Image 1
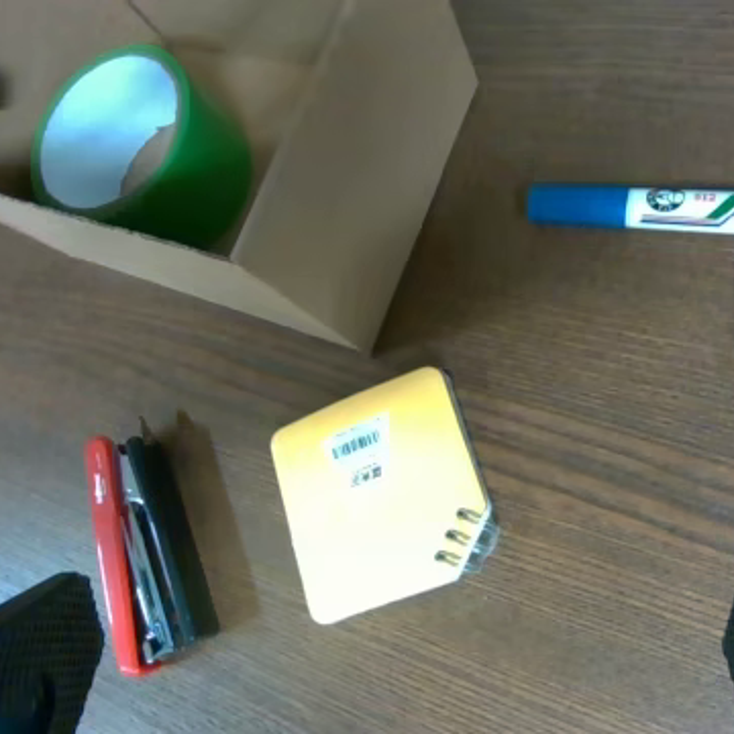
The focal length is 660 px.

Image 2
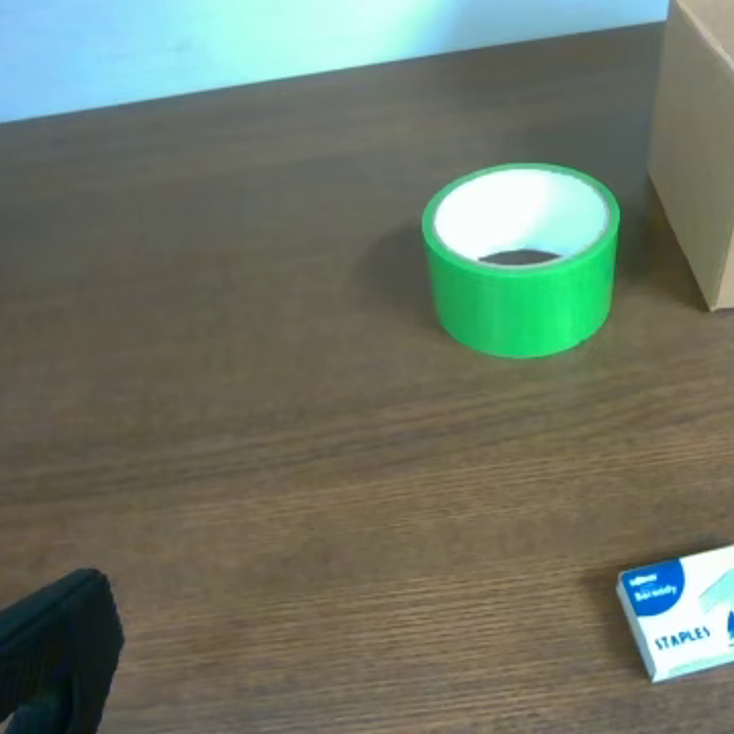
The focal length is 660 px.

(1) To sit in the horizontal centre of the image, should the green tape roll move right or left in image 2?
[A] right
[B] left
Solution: [B]
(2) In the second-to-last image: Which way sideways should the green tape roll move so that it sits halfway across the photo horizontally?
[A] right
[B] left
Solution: [A]
